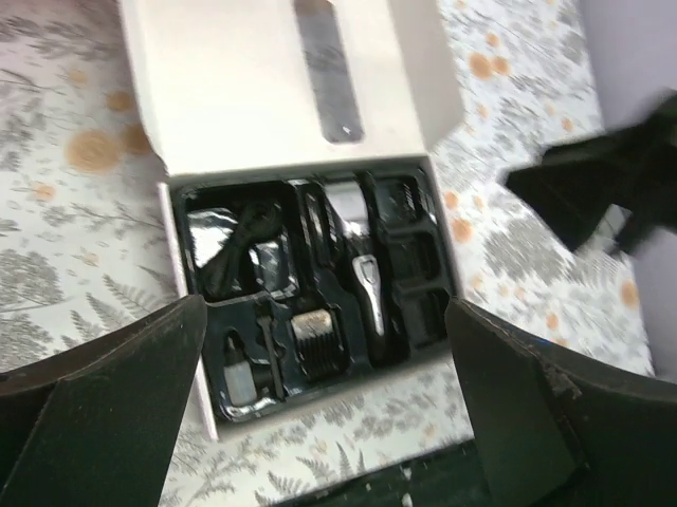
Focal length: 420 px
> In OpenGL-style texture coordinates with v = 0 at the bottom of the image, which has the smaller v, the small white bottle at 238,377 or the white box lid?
the small white bottle
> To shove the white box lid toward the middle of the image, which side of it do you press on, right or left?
left
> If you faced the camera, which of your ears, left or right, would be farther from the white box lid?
left
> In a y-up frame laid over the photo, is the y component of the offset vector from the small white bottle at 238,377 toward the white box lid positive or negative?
positive
